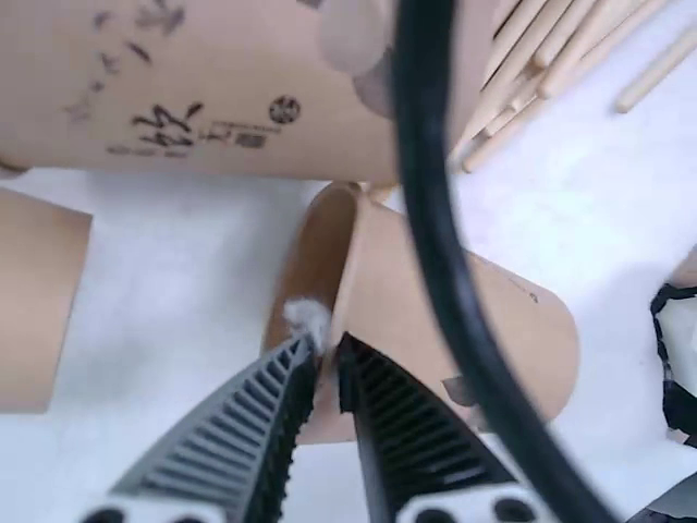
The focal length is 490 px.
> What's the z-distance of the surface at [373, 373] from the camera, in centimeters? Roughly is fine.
~12 centimetres
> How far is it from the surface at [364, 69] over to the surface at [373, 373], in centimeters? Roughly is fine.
~7 centimetres
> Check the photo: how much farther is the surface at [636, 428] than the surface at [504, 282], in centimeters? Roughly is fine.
~11 centimetres
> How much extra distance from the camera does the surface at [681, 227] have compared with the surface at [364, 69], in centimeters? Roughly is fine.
~14 centimetres
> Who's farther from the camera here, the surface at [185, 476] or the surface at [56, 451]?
The surface at [56, 451]
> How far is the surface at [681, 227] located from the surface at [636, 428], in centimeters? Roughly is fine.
~14 centimetres
